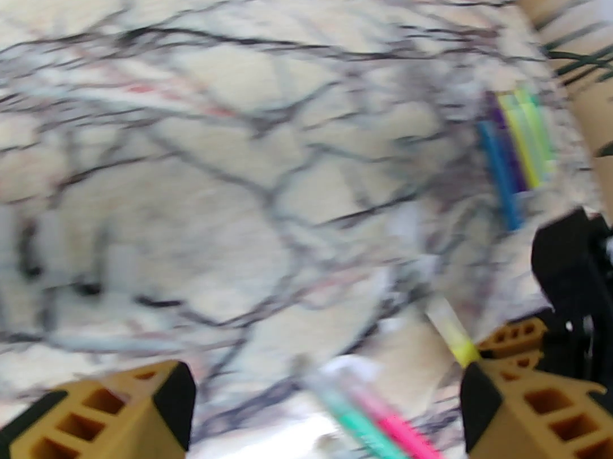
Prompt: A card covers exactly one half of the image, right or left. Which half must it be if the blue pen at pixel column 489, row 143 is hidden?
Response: Right.

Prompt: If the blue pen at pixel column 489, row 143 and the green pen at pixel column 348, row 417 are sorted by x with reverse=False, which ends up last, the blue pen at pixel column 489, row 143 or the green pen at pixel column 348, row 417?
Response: The blue pen.

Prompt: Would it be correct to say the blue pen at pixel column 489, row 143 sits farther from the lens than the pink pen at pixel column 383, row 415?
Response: Yes.

